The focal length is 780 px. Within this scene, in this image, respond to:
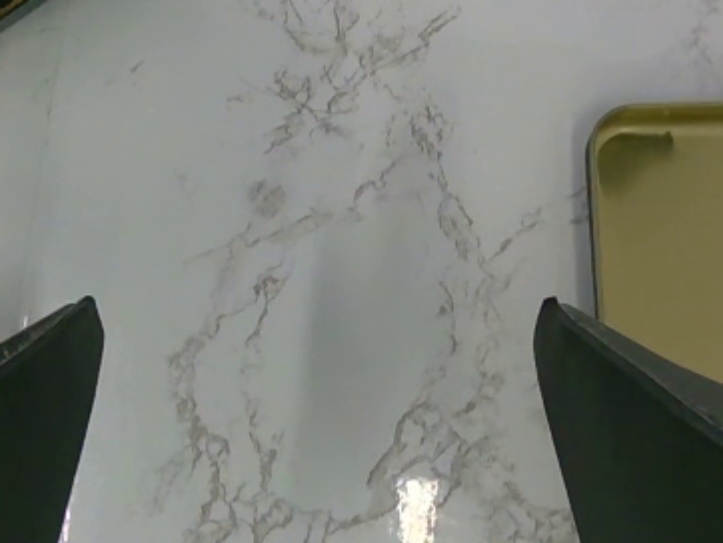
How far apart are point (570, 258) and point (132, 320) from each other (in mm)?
152

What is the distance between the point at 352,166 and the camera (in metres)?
0.27

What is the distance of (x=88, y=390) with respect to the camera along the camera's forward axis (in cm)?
14.3

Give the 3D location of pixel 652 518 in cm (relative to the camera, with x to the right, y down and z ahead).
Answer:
(3.7, 3.1, 10.3)

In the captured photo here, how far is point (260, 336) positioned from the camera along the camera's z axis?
26.6 centimetres

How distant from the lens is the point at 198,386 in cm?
26.4

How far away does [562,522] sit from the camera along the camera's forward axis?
26.5cm

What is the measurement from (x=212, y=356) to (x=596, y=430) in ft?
0.55

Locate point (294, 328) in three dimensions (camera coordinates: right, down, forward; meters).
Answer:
(-0.023, 0.019, 0.267)

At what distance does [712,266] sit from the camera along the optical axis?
273mm

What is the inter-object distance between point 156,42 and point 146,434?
0.451ft

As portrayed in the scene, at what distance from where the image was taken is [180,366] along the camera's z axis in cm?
26.4

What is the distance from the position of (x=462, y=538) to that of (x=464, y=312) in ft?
0.24

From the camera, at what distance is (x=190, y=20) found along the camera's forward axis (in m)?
0.28

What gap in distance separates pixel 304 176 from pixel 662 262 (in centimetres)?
12.6

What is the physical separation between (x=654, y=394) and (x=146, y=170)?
209mm

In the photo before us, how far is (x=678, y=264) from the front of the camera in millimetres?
273

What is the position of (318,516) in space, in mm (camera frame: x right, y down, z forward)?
(-14, 80, 262)
